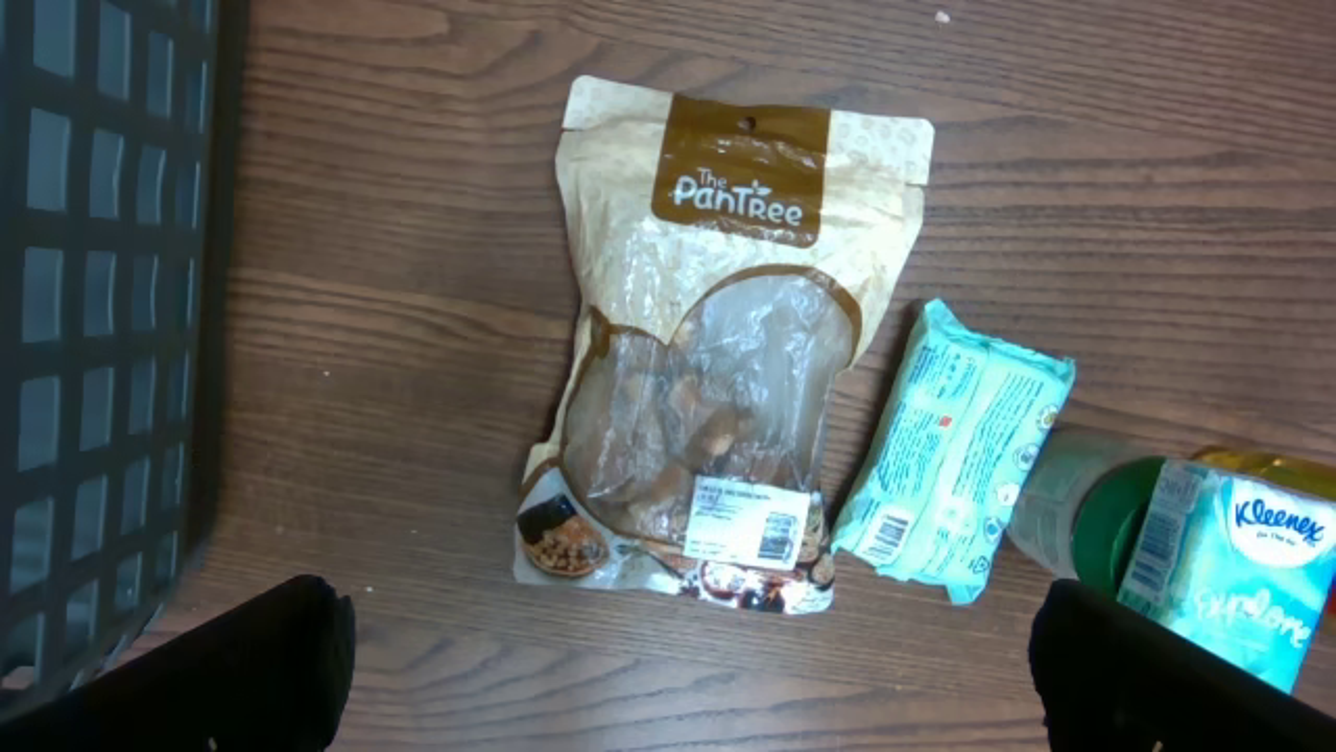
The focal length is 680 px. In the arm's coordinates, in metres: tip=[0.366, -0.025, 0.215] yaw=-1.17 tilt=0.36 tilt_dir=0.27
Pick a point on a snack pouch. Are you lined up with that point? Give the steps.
Snack pouch: at (744, 207)
Going straight down, the gripper lands at: (646, 413)
Offset right in the picture ≈ 0.040 m
Offset up in the picture ≈ 0.084 m
Picture right, in the arm's axes = (cos(yaw), sin(yaw)) = (cos(-1.17), sin(-1.17)) = (0.390, -0.921)
Picture up, in the arm's axes = (-sin(yaw), cos(yaw)) = (0.921, 0.390)
Move = offset right × picture right + offset up × picture up = 0.040 × (0.390, -0.921) + 0.084 × (0.921, 0.390) = (0.093, -0.004) m
Goal = tip + move = (0.366, -0.025) + (0.093, -0.004) = (0.459, -0.029) m
Distance to move = √(0.093² + (-0.004)²) = 0.093 m
Lined up (within 0.02 m)? 0.093 ≥ 0.02, so no
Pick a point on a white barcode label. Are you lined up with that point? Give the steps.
White barcode label: at (748, 519)
Going straight down, the gripper lands at: (646, 413)
Offset right in the picture ≈ 0.043 m
Offset up in the picture ≈ -0.045 m
Picture right, in the arm's axes = (cos(yaw), sin(yaw)) = (cos(-1.17), sin(-1.17)) = (0.390, -0.921)
Picture up, in the arm's axes = (-sin(yaw), cos(yaw)) = (0.921, 0.390)
Move = offset right × picture right + offset up × picture up = 0.043 × (0.390, -0.921) + (-0.045) × (0.921, 0.390) = (-0.025, -0.057) m
Goal = tip + move = (0.366, -0.025) + (-0.025, -0.057) = (0.341, -0.082) m
Distance to move = √((-0.025)² + (-0.057)²) = 0.062 m
Lined up (within 0.02 m)? 0.062 ≥ 0.02, so no
